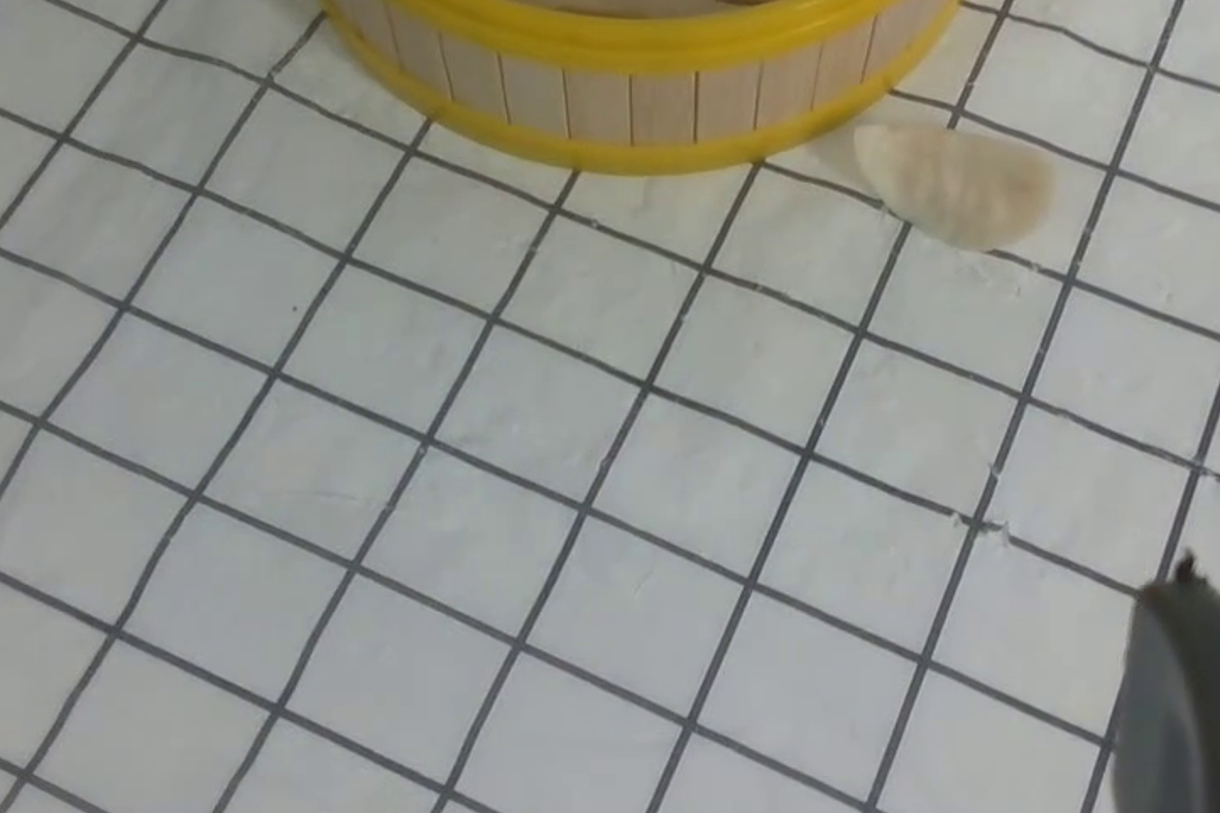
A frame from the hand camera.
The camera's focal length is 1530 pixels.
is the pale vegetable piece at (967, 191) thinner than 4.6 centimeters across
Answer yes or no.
yes
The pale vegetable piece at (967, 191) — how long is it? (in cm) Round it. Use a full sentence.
The object referred to as the pale vegetable piece at (967, 191) is roughly 5 centimeters long.
